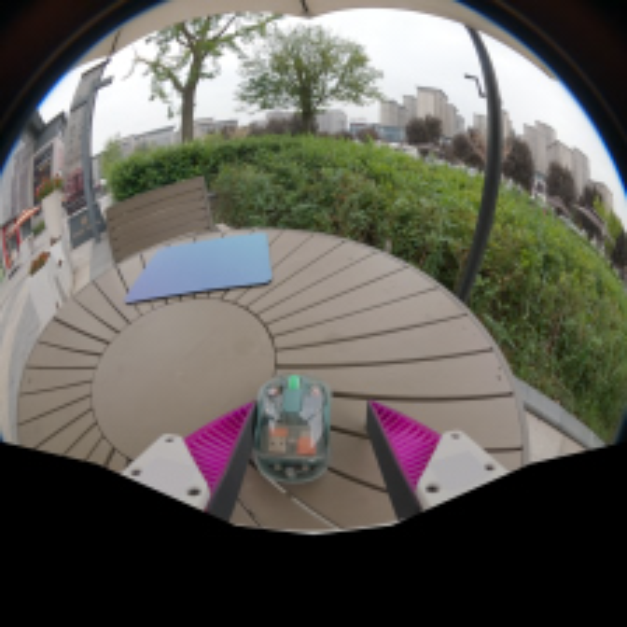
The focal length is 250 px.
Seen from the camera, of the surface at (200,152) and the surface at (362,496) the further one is the surface at (200,152).
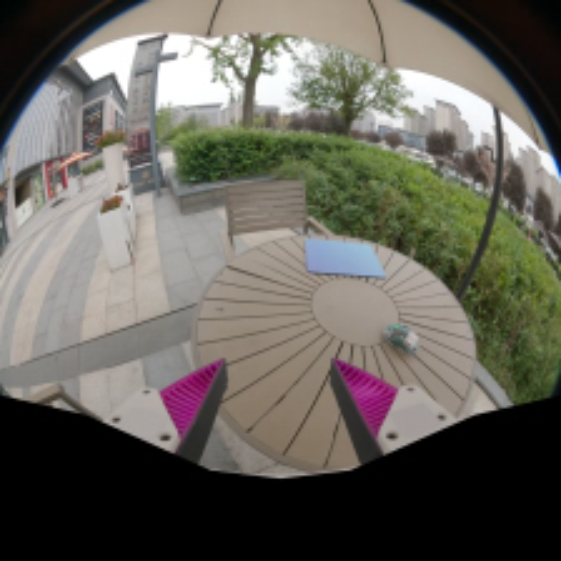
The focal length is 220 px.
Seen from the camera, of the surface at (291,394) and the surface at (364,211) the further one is the surface at (364,211).
